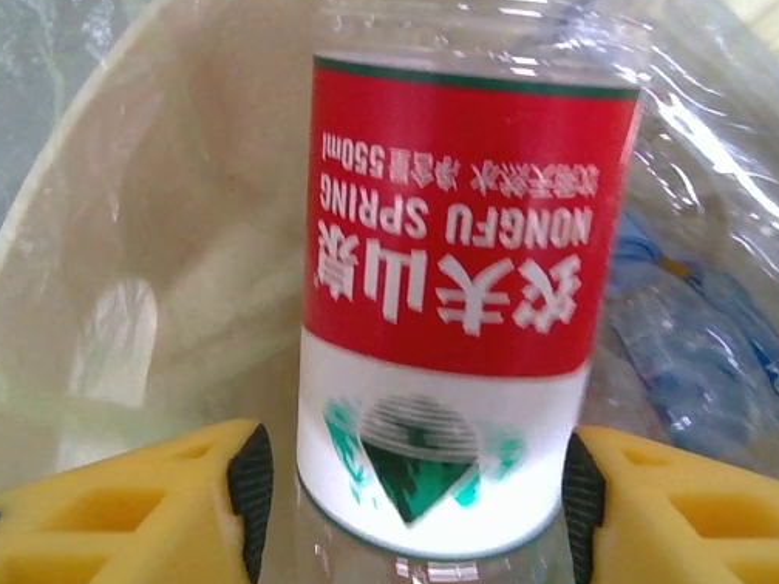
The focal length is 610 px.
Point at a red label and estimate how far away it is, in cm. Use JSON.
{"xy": [462, 198], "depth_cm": 9.6}
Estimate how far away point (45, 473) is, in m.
0.097
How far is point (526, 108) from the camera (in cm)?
9.4
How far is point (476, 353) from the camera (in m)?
0.103
